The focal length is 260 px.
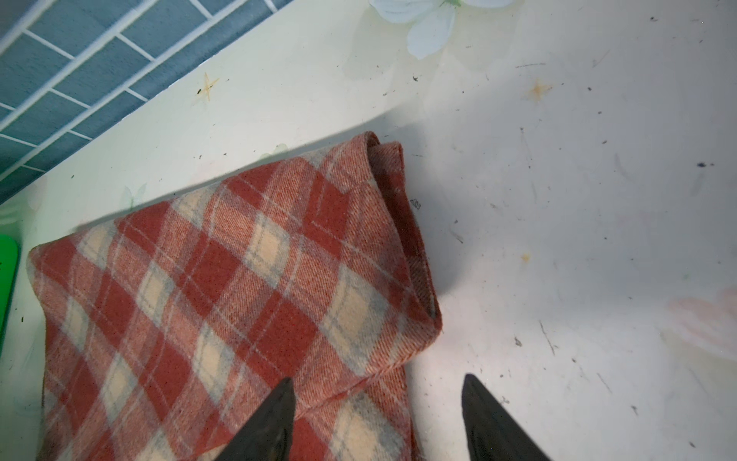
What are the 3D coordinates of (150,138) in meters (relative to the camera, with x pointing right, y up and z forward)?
(-0.260, 0.111, 0.300)

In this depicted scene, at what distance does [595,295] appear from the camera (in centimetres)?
14.2

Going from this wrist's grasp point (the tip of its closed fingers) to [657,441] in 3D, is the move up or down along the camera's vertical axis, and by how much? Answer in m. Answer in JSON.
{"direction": "down", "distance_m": 0.041}

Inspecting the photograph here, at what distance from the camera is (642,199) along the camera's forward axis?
0.141 meters

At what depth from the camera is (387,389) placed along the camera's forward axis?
0.504ft

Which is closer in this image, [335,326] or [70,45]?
[335,326]

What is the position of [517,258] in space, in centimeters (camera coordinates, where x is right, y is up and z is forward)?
(8.7, -1.0, 15.7)

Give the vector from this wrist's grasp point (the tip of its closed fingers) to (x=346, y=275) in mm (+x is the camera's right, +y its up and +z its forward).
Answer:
(-17, 30, 67)

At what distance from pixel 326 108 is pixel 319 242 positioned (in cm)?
11.7

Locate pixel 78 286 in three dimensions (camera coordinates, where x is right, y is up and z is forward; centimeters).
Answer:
(-30.2, -4.3, 26.3)

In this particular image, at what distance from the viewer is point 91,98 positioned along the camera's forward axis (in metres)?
0.331

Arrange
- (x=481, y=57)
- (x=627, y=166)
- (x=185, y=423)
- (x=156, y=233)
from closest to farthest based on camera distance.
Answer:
(x=627, y=166) → (x=481, y=57) → (x=185, y=423) → (x=156, y=233)

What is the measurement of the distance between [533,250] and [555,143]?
0.209 feet

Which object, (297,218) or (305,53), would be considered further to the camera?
(305,53)

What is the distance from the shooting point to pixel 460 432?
0.153m

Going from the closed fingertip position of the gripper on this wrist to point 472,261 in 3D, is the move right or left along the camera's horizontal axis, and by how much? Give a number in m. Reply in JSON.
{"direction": "right", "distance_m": 0.063}

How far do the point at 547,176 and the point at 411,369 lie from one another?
141 millimetres

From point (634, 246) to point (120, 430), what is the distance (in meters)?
0.408

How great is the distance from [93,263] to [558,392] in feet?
1.310

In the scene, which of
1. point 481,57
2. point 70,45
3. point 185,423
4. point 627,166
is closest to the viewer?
point 627,166

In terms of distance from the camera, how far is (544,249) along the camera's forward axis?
0.153 meters

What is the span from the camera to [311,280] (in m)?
0.179

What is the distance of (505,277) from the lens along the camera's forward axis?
158 mm

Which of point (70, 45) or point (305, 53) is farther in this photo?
point (70, 45)

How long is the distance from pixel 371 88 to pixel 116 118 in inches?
15.59

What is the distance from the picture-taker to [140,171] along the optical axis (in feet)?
0.977

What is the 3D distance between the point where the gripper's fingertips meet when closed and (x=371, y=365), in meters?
0.048
